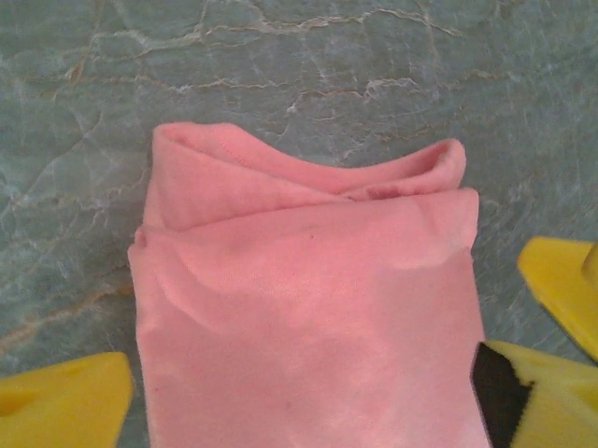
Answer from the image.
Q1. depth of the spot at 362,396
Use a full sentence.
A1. Seen from the camera, the spot at 362,396 lies at a depth of 14.9 cm.

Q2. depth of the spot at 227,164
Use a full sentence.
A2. Seen from the camera, the spot at 227,164 lies at a depth of 14.7 cm.

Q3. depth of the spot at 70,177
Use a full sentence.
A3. Seen from the camera, the spot at 70,177 lies at a depth of 14.5 cm.

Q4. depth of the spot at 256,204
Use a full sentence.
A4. Seen from the camera, the spot at 256,204 lies at a depth of 15.3 cm.

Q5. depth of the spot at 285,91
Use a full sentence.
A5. Seen from the camera, the spot at 285,91 lies at a depth of 18.3 cm.

